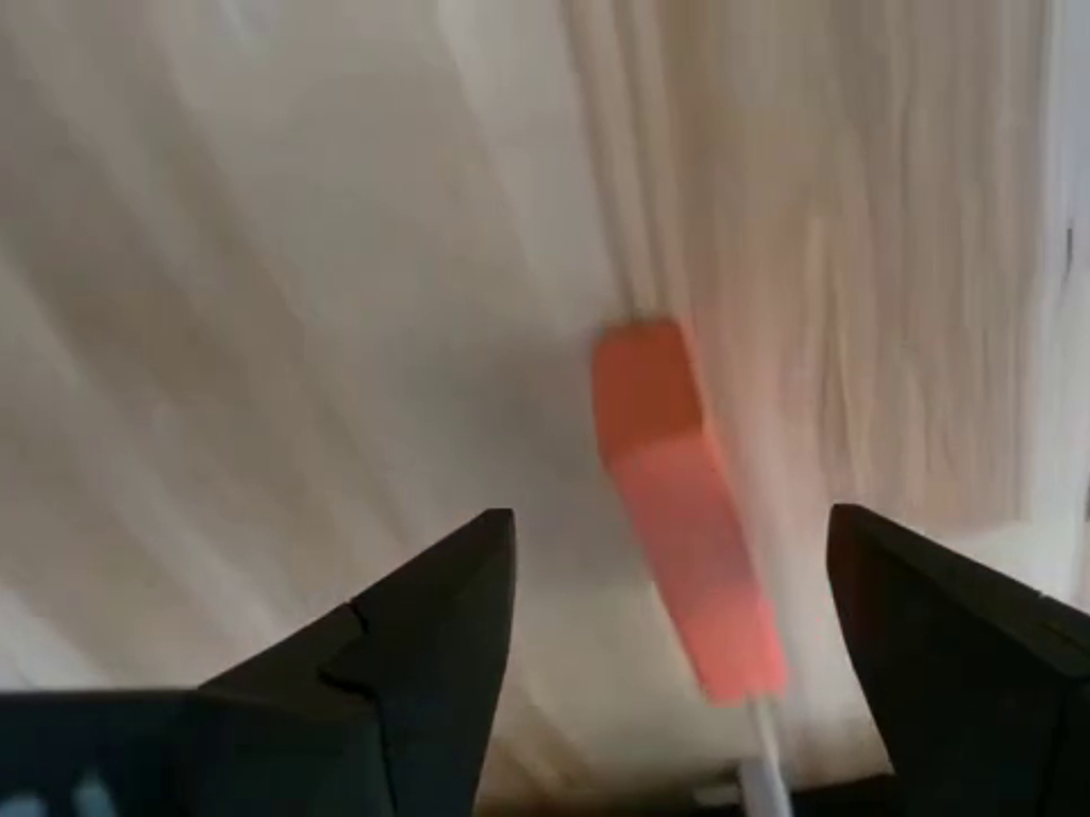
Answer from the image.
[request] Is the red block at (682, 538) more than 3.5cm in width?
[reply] no
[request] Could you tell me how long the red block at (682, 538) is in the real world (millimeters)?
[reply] 68
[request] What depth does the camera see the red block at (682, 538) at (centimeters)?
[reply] 10.7
